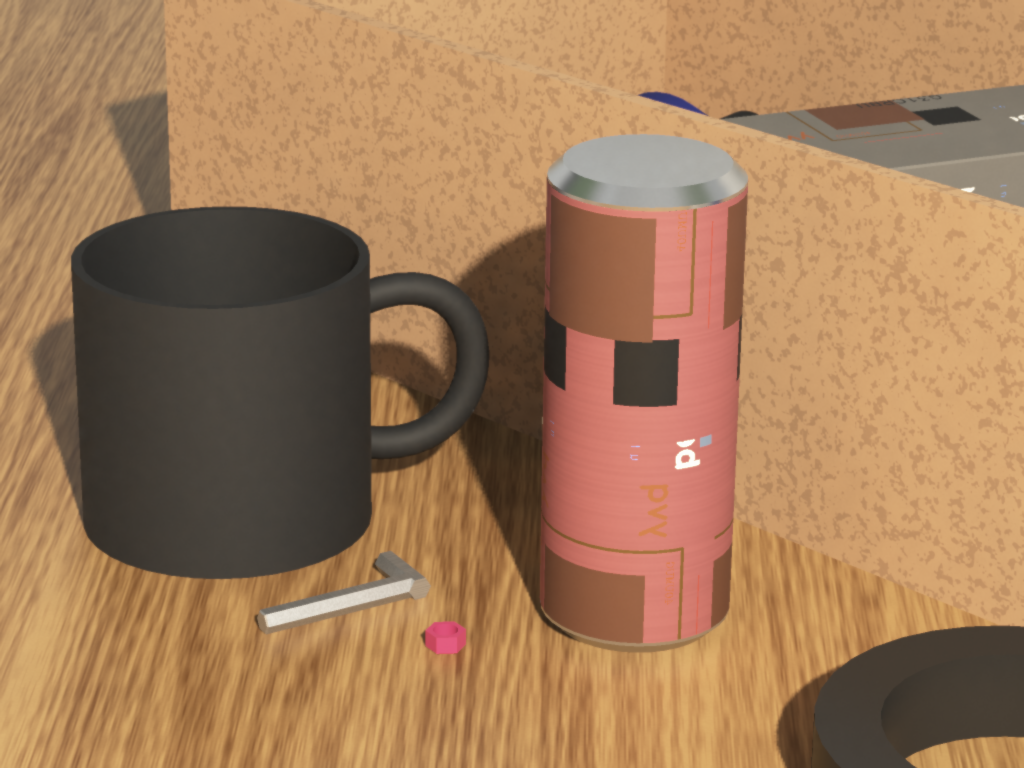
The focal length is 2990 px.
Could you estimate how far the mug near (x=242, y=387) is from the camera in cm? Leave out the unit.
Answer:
83.6
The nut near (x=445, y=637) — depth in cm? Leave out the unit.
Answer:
81.5
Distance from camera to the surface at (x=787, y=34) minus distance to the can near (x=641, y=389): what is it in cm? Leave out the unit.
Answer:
38.5
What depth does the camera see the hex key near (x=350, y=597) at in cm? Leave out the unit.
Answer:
83.6
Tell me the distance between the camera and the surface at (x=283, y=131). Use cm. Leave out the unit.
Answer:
100.2
